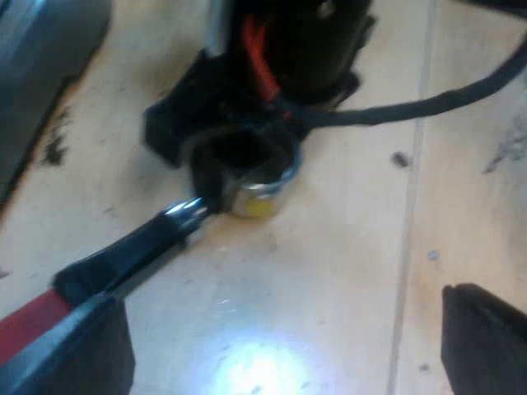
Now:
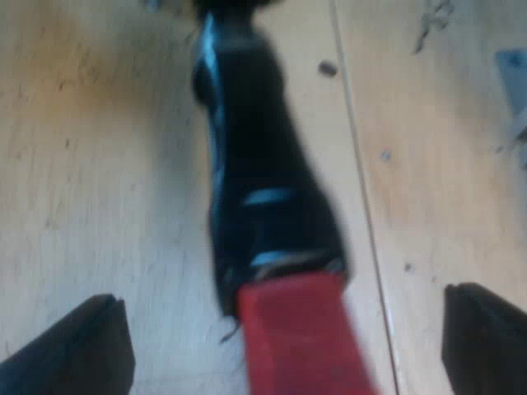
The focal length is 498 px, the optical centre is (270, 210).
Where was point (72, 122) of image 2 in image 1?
hidden
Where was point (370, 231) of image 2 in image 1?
[398, 321]
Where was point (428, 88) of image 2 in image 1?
[488, 209]
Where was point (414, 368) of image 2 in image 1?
out of view
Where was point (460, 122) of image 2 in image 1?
[510, 249]
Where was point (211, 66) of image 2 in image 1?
moved
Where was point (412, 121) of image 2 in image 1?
[466, 233]
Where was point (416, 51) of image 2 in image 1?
[486, 172]
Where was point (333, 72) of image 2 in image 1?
[405, 164]
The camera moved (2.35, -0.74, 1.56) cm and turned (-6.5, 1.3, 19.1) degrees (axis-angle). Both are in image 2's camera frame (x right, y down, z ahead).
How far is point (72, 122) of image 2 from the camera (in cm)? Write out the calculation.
In image 1: hidden, so can't triangulate
Depth by eye ≈ 31.6 cm
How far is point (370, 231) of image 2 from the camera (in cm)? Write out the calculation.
In image 1: (398, 321)
Lens distortion: small
Corrected for the turn = (398, 321) rotated by (6.5, -1.3, -19.1) degrees = (404, 219)
Shift in x = 404 − 370 = 34 px
Pixels from centre = 404 − 270 = 134 px
Depth = (focal length × move right − pixels from centre × move ahead) ÷ shift = (498 × 2.35 − 134 × 1.56) ÷ 34 = (1170.3 − 209.04) ÷ 34 = 961.26 ÷ 34 = 28.3 cm
